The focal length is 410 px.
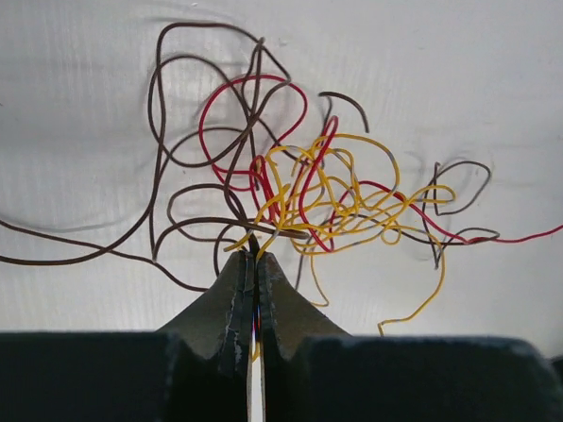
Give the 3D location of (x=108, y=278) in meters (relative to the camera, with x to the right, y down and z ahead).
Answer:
(-0.097, 0.037, 0.223)

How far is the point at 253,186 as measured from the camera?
23.6 centimetres

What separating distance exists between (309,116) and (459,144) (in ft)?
0.42

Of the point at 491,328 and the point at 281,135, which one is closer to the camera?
the point at 281,135

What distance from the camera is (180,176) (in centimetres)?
21.7

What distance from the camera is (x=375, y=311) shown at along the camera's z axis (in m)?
0.33

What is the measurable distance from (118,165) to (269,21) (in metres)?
0.11

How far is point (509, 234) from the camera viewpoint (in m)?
0.37

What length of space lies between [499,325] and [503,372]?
0.45 metres

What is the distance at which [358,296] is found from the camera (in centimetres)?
31.5

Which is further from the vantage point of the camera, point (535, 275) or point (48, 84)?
point (535, 275)

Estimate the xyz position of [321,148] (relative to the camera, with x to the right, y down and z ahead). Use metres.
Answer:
(0.023, -0.037, 0.246)

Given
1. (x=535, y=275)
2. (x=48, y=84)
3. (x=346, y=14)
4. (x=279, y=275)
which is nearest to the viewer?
(x=279, y=275)

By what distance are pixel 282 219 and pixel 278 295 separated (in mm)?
147

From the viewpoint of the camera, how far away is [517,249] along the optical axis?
14.93 inches

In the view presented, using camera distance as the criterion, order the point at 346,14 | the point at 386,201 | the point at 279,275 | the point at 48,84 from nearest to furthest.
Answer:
1. the point at 279,275
2. the point at 48,84
3. the point at 346,14
4. the point at 386,201

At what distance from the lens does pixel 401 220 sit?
30.3 centimetres

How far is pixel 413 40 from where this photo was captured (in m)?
0.25

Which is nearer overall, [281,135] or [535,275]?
[281,135]

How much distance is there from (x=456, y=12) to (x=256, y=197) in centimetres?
16.7

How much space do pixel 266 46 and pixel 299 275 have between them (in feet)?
0.49

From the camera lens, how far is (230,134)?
220 millimetres

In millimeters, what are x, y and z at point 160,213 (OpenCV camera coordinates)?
(-67, 2, 221)
